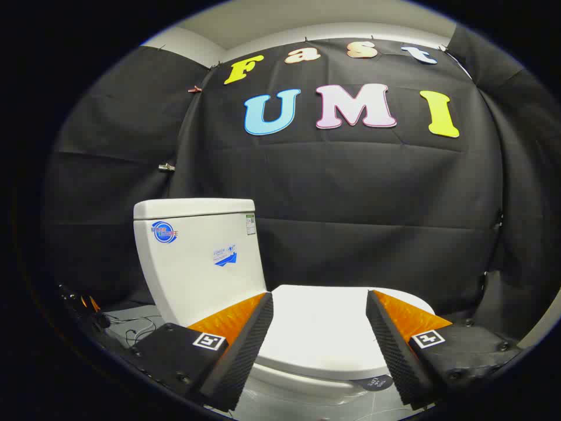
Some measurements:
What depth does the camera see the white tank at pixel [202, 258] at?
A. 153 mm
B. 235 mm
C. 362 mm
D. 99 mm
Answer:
C. 362 mm
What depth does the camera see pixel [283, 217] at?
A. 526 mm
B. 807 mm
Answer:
B. 807 mm
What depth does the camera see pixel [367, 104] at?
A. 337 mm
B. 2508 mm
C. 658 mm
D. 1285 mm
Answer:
C. 658 mm
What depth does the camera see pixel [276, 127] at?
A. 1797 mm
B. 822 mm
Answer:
B. 822 mm
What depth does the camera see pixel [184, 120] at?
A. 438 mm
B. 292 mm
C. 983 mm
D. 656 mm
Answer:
C. 983 mm
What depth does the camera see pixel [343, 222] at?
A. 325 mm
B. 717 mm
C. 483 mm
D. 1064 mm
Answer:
B. 717 mm
